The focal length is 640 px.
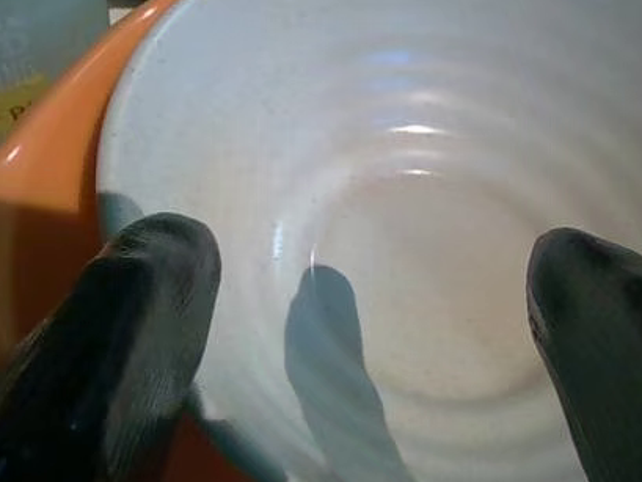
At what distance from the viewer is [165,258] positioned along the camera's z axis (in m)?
0.085

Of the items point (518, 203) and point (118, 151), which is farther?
point (518, 203)

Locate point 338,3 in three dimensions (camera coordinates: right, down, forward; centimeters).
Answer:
(0.5, -6.4, 16.9)

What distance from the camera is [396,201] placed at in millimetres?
187

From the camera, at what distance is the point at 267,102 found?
0.539 feet

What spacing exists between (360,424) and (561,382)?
0.205 feet

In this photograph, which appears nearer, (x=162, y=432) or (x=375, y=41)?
(x=162, y=432)

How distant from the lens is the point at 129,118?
4.82 inches

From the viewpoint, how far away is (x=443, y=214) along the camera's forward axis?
18.7 centimetres

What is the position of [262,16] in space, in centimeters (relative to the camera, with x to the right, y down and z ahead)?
(-1.5, -5.7, 15.7)

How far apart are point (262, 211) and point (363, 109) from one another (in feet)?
0.151

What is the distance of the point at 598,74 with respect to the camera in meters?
0.176

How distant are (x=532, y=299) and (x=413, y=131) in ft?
0.319

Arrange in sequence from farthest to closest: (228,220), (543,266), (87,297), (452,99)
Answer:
(452,99), (228,220), (543,266), (87,297)

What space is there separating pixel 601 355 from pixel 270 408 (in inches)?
2.79

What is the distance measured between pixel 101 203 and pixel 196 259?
29mm

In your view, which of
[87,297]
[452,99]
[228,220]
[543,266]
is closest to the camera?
[87,297]

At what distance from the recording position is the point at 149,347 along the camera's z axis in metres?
0.074

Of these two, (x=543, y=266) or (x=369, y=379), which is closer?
(x=543, y=266)

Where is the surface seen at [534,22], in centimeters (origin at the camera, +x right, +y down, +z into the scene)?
(6.1, -6.2, 17.7)

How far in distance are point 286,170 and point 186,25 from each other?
4.8 centimetres

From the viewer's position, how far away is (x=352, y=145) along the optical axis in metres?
0.185

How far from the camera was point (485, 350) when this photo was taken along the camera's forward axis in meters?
0.166
